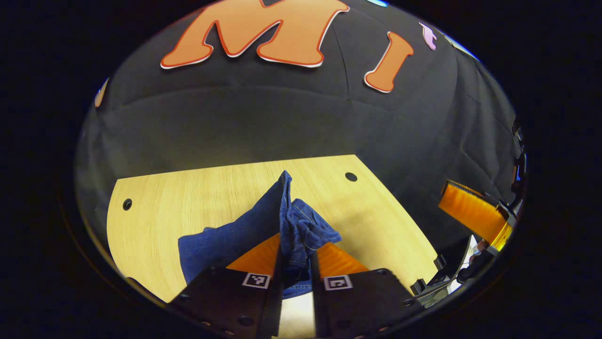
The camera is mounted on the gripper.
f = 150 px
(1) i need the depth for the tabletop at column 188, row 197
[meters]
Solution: Looks like 0.357 m.
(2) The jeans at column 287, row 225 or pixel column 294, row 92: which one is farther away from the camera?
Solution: Pixel column 294, row 92.
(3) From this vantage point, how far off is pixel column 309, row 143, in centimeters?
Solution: 50.5 cm from the camera.
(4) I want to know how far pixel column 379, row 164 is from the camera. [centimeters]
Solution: Roughly 77.8 cm.
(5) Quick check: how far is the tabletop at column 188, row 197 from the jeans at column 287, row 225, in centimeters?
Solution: Straight line: 40.4 cm.
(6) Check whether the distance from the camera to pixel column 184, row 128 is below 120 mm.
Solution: No
